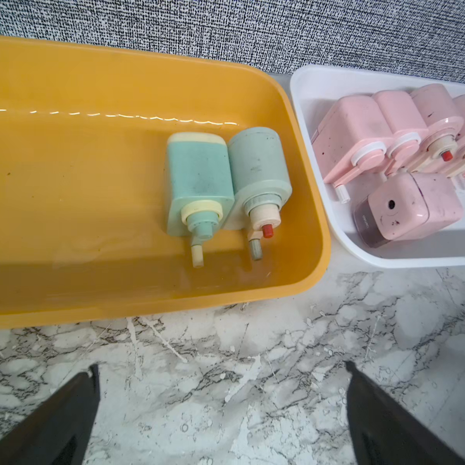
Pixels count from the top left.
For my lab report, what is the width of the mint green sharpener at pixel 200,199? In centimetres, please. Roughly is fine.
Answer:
5
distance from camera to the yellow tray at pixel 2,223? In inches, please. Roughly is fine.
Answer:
9
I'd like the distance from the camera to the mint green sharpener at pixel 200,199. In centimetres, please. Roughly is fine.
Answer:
21
